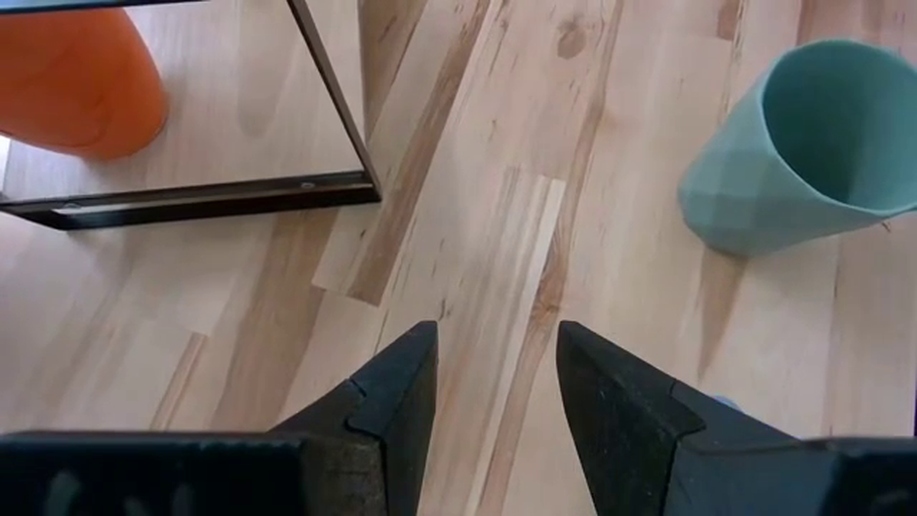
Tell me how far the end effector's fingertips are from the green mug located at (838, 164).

10.2 in

